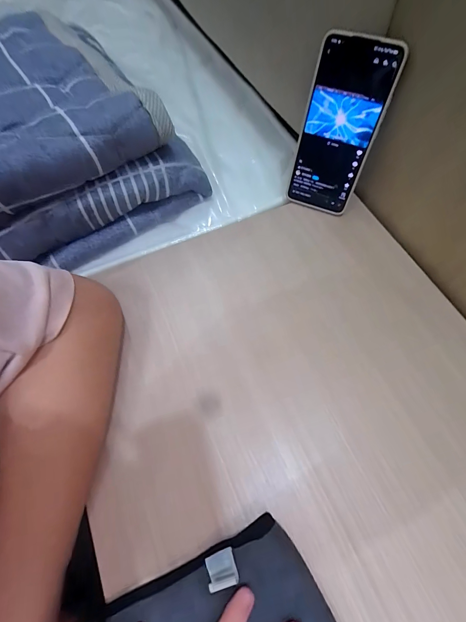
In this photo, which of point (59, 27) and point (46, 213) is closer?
point (46, 213)

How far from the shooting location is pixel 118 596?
23.0cm

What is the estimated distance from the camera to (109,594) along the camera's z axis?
0.230 metres

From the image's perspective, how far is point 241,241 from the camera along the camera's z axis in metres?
0.369

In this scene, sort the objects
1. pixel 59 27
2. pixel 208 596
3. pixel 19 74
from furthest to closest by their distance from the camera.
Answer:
pixel 59 27
pixel 19 74
pixel 208 596

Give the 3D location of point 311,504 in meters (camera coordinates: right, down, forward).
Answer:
(0.063, 0.155, 0.249)

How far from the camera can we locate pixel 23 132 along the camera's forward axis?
0.303 m

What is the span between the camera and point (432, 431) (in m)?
0.281

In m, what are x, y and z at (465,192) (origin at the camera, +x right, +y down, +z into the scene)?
(0.219, -0.111, 0.293)

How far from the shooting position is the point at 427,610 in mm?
219

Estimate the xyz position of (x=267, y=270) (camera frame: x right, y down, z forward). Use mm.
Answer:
(38, -45, 346)

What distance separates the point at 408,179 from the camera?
32.5 cm

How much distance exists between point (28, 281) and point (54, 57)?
30.1 cm

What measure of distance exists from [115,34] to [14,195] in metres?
0.417

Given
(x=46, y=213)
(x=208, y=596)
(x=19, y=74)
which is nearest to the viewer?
(x=208, y=596)

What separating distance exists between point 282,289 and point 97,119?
0.243m

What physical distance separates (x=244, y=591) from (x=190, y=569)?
0.136 feet

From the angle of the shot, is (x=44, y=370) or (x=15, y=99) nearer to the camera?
(x=44, y=370)

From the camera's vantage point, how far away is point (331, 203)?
38.0cm

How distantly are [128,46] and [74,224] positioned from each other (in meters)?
0.391

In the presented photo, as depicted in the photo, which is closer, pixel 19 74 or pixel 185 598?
pixel 185 598

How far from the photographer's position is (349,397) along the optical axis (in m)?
0.295

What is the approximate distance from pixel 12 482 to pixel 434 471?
33.3 centimetres
